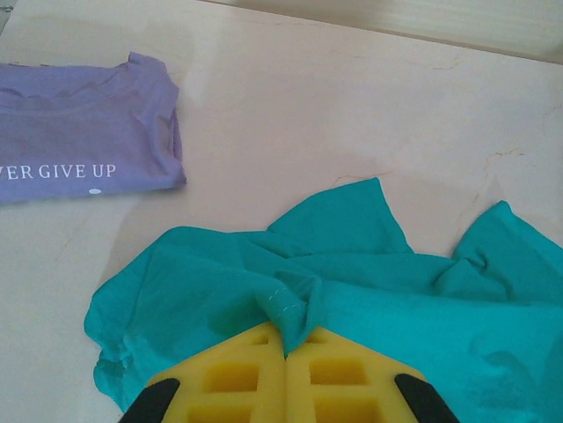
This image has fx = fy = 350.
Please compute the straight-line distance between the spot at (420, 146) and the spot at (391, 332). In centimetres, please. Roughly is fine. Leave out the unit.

27

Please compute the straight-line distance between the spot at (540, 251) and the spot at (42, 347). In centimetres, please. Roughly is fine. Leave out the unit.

52

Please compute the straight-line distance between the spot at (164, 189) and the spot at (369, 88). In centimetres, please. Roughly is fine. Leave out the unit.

32

